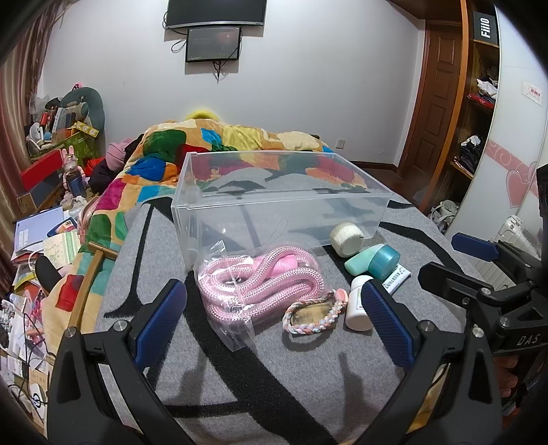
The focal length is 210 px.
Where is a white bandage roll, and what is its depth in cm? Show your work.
Pixel: (346, 238)
Opposite edges: (333, 249), (360, 230)
Apparent span = √((360 - 333)² + (249 - 230)²) = 33 px
Actual span ≈ 3.8 cm
Distance = focal length · actual span / apparent span = 210 · 3.8 / 33 = 24.2 cm
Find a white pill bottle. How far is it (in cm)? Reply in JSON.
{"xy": [356, 308], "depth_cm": 15.2}
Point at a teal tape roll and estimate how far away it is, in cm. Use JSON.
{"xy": [383, 262], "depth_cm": 19.7}
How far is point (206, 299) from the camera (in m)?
0.16
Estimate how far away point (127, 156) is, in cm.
68.9
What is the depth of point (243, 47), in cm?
118.5
